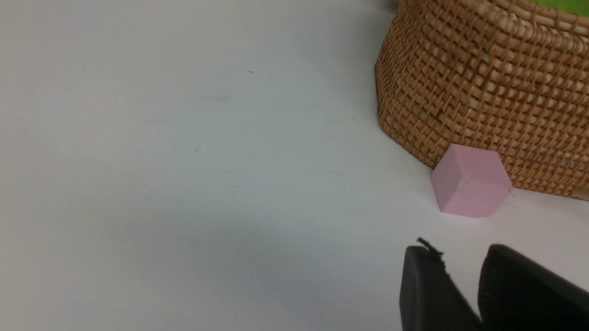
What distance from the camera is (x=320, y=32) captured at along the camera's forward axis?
0.428m

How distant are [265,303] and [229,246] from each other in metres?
0.039

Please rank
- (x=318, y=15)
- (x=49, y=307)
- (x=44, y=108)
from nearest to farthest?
(x=49, y=307)
(x=44, y=108)
(x=318, y=15)

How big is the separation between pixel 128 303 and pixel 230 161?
111 mm

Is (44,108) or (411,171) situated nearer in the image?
(44,108)

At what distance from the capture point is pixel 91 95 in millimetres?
293

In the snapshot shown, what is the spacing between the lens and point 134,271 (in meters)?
0.213

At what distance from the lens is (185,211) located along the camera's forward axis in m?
0.244

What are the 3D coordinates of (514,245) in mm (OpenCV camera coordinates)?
(150, 51, 286)

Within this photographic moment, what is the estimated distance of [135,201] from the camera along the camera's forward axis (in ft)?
0.792

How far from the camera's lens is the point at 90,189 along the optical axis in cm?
24.0

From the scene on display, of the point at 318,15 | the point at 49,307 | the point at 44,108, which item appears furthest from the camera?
the point at 318,15

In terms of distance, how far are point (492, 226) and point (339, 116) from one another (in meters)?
0.141

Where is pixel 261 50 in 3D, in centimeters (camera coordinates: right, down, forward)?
(-3.2, -11.1, 38.2)

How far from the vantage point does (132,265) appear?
21.5 cm

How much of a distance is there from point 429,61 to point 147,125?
0.652 feet

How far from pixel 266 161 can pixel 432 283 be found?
0.204 m

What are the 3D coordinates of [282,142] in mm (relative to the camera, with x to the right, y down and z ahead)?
(-10, -21, 303)

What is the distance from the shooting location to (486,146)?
29.4 cm

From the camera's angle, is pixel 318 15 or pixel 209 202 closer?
pixel 209 202

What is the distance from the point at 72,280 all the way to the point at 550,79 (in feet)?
0.960

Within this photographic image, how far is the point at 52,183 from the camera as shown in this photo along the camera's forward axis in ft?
0.778

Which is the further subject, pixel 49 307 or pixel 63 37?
pixel 63 37
